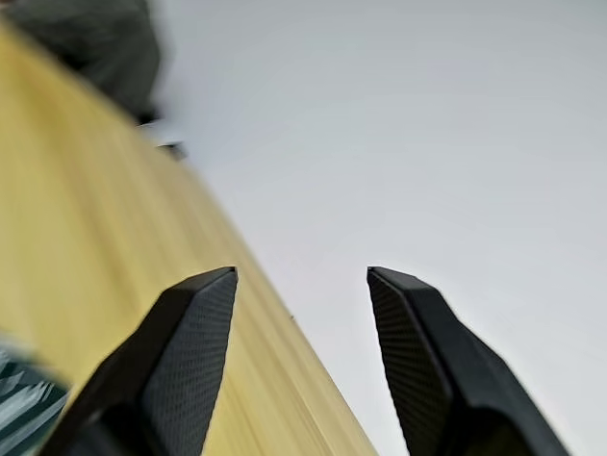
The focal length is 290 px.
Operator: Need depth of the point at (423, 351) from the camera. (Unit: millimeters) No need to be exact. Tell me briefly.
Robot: Maybe 59 millimetres.
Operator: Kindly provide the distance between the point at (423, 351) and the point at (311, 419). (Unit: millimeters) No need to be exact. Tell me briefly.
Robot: Approximately 552 millimetres.
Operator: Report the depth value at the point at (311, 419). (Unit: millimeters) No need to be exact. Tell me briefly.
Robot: About 508 millimetres from the camera.
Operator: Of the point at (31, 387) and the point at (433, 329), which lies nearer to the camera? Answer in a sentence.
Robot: The point at (433, 329) is nearer the lens.
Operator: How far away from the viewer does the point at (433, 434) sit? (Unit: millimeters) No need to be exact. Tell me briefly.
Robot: 56 millimetres from the camera.
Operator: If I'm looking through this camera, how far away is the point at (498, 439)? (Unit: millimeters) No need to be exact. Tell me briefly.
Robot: Depth: 47 millimetres.
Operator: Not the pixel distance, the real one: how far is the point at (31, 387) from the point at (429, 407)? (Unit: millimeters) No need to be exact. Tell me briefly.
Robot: Straight line: 285 millimetres.
